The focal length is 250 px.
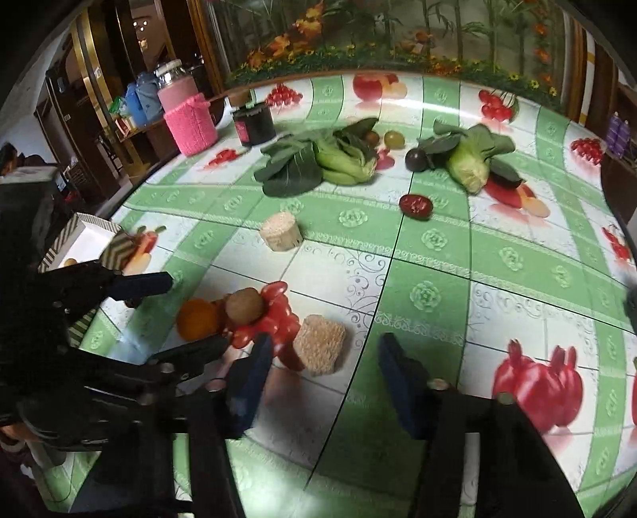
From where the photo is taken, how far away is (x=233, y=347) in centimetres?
14.3

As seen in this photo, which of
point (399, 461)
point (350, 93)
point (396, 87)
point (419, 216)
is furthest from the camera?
point (350, 93)

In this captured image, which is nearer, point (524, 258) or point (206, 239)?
point (524, 258)

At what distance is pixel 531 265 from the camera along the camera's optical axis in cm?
14.4

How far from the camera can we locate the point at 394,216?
0.626ft

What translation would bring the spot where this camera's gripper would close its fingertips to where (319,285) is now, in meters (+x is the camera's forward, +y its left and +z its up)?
(0.032, 0.005, 0.029)

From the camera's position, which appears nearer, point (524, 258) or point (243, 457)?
point (243, 457)

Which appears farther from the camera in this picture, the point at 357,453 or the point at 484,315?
the point at 484,315

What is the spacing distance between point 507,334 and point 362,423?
104mm

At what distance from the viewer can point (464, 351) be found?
0.121m

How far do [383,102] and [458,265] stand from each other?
0.315 meters

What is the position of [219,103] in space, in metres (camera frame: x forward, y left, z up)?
(1.019, 0.580, 0.943)

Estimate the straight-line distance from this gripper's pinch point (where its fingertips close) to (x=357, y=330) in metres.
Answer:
0.021

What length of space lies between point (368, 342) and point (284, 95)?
0.462 meters

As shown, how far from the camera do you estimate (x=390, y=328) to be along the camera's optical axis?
0.137 meters

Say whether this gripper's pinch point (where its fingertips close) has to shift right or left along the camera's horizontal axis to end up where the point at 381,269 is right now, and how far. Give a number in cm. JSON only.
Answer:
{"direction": "right", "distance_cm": 3.7}

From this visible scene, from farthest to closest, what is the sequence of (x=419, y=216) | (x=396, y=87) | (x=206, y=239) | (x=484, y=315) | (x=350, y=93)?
(x=350, y=93), (x=396, y=87), (x=206, y=239), (x=419, y=216), (x=484, y=315)

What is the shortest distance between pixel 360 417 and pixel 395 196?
0.179 meters

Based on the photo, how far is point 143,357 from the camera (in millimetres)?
144

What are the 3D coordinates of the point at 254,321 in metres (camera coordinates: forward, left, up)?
(0.151, 0.045, -0.030)

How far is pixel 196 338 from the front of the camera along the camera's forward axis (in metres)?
0.133

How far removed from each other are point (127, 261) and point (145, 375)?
0.671 ft

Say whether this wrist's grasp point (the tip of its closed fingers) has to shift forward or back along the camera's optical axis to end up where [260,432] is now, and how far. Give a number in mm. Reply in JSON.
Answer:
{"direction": "back", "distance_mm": 18}

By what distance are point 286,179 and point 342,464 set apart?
0.236m

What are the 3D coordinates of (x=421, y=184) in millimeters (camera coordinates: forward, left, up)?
(214, -94, 87)

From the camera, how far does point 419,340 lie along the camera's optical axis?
130 mm

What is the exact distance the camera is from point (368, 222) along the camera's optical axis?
19.0 cm
